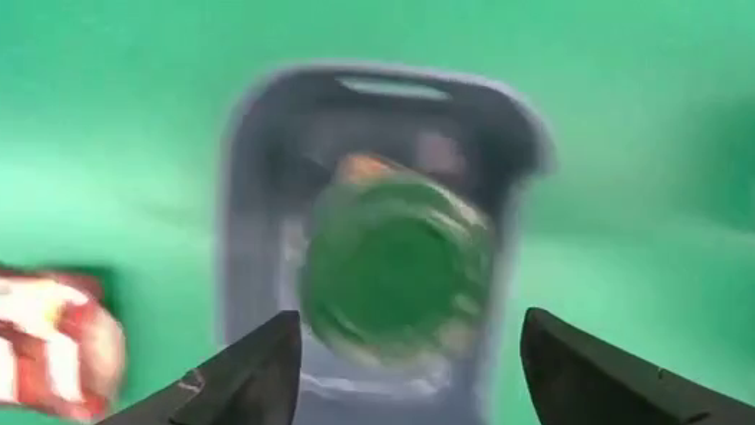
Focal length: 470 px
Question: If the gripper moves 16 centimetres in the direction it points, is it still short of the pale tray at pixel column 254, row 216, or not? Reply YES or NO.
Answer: NO.

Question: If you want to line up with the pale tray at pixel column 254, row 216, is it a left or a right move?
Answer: Left.

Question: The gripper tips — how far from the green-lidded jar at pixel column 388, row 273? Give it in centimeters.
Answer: Approx. 1.7 centimetres.

